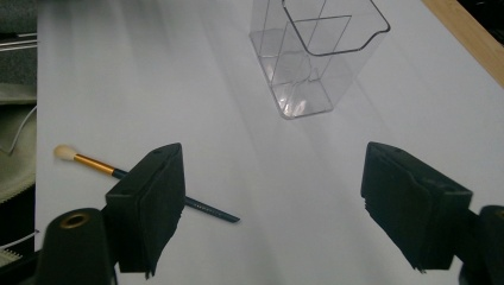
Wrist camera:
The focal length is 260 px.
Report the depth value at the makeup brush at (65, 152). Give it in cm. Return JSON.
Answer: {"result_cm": 21.2}
